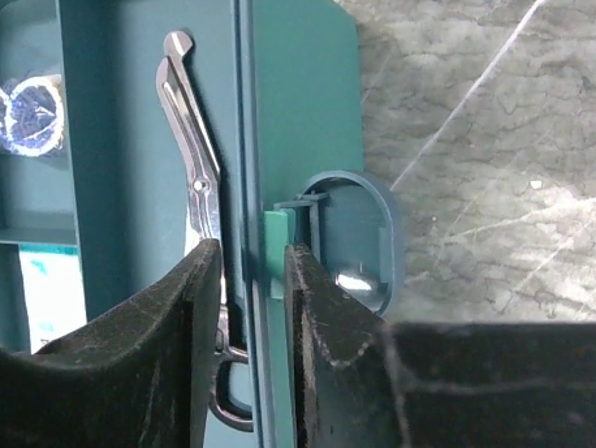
| the surface at (474,218) range from camera | 0.250 m |
| the surface at (353,39) distance to camera | 0.231 m |
| depth of the surface at (457,310) | 0.261 m |
| the surface at (491,145) distance to camera | 0.241 m |
| the surface at (237,414) depth value | 0.192 m |
| the surface at (420,93) depth from viewpoint | 0.249 m |
| camera depth of the surface at (56,210) | 0.215 m |
